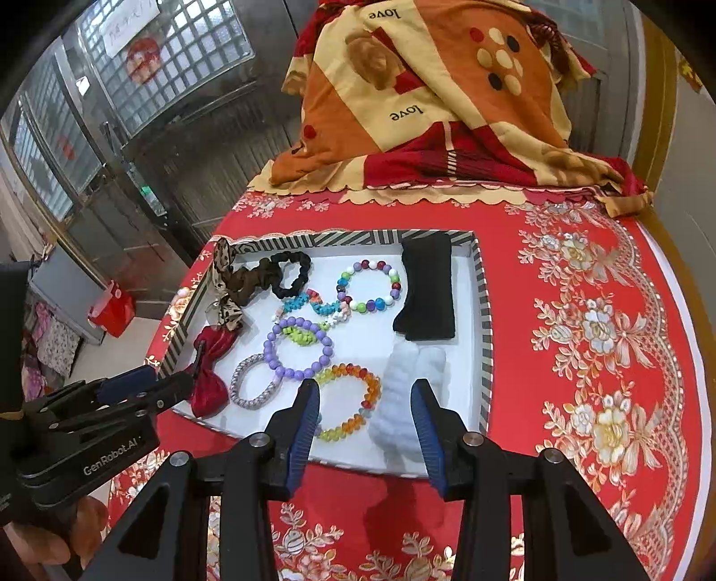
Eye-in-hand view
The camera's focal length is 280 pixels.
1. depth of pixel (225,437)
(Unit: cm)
23.2 centimetres
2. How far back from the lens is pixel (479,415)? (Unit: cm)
18.1 centimetres
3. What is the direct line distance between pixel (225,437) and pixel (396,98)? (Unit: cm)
55.8 centimetres
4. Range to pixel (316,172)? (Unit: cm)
43.2 centimetres
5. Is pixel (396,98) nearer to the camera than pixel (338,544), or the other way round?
pixel (338,544)
